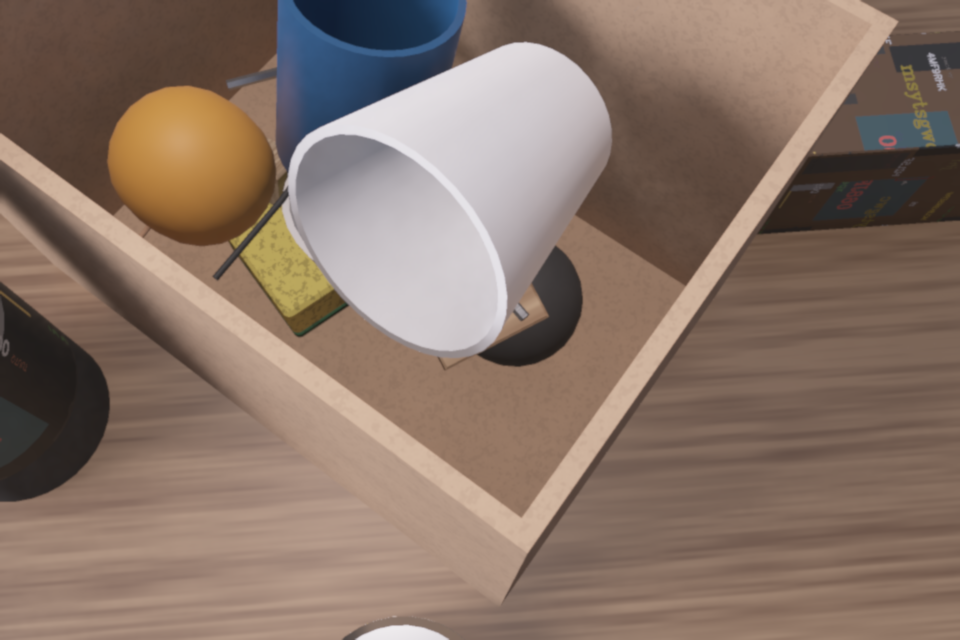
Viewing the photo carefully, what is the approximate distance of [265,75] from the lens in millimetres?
450

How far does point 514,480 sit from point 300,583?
11.4 centimetres

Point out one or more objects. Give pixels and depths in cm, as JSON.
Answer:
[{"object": "cup", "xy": [411, 230], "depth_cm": 32.0}]

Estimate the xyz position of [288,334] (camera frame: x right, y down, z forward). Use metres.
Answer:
(-0.101, 0.008, 0.466)

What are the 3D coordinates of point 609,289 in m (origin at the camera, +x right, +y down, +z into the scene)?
(0.070, -0.016, 0.477)

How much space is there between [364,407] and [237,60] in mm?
341

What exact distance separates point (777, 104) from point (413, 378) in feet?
0.73

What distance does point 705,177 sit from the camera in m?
0.39

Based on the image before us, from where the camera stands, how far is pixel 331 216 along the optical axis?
0.30m

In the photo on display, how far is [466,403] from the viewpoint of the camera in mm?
453

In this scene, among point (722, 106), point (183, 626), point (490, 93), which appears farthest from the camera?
point (183, 626)

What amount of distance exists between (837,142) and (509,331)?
0.20 metres

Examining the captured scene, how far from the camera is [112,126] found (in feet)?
1.47

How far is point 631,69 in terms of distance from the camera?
1.192ft

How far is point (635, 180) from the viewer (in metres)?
0.43

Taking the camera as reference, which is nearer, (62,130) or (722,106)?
(722,106)

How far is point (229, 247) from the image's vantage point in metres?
0.48

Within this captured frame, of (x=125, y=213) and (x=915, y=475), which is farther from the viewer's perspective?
(x=125, y=213)
